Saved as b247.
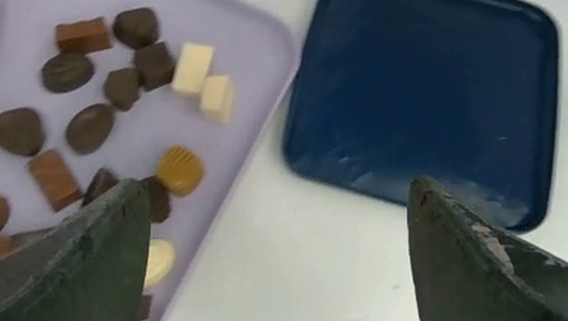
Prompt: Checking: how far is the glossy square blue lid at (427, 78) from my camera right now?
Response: 18.3 inches

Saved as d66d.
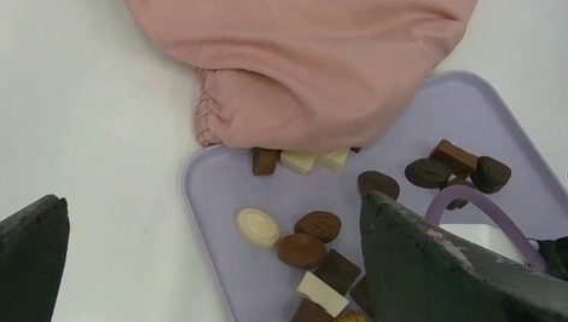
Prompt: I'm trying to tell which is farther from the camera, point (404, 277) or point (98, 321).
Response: point (98, 321)

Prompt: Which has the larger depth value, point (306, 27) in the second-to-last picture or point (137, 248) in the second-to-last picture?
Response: point (306, 27) in the second-to-last picture

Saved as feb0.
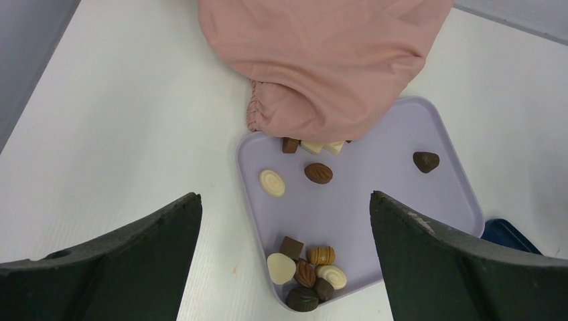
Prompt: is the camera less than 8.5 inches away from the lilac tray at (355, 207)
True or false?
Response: false

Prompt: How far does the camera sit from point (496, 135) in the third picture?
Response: 17.9 inches

